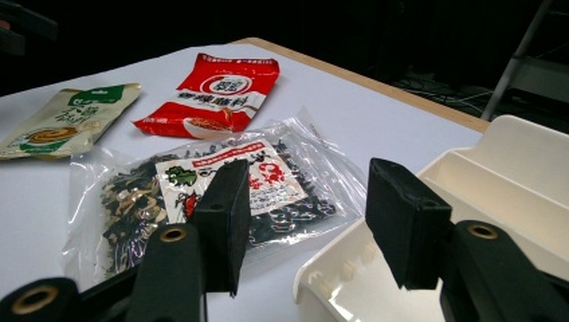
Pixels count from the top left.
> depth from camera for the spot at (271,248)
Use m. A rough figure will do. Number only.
0.23
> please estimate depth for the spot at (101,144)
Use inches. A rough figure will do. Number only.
14
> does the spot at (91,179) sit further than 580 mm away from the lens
no
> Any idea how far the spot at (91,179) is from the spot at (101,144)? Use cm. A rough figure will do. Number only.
9
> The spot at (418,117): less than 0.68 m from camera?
yes
